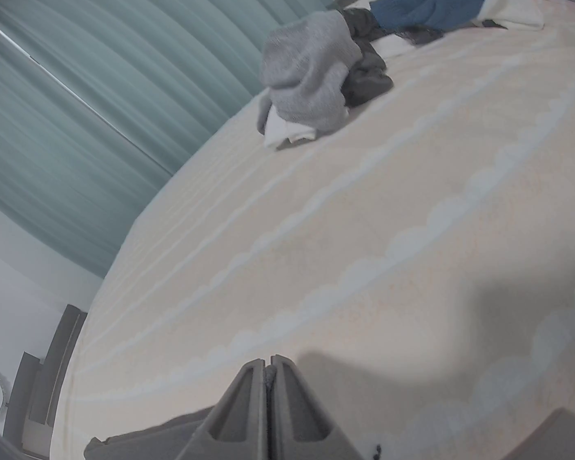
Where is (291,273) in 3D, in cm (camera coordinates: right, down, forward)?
(0.3, 2.8, 13.8)

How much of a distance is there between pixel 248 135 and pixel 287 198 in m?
0.34

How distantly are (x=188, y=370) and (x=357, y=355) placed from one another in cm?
13.2

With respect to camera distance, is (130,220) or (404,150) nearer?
(404,150)

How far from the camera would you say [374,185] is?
141mm

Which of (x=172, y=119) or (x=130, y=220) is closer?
(x=172, y=119)

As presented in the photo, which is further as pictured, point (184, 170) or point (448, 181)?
point (184, 170)

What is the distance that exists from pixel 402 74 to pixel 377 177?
190 millimetres

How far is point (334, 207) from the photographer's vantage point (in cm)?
15.1

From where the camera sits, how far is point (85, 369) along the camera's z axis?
0.31 meters

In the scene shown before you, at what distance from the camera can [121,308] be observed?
335 mm

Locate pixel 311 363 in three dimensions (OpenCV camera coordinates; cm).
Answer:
(1.3, 6.5, 9.3)

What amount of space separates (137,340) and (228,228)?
19.6 cm

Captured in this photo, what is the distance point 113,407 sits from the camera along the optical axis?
158 millimetres

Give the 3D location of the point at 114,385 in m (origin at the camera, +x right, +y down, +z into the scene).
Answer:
(-0.235, 0.211, 0.186)

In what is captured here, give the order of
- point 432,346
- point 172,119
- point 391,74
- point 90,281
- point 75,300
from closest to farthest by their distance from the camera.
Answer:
point 432,346
point 391,74
point 172,119
point 75,300
point 90,281

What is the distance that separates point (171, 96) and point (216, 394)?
152.1 centimetres

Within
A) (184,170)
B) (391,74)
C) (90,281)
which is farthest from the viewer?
(90,281)

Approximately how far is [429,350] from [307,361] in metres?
0.06

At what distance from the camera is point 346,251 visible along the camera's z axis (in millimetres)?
123

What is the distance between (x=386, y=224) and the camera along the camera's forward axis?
0.386 feet

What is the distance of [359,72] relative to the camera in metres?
0.21

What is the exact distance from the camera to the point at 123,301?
1.169 ft
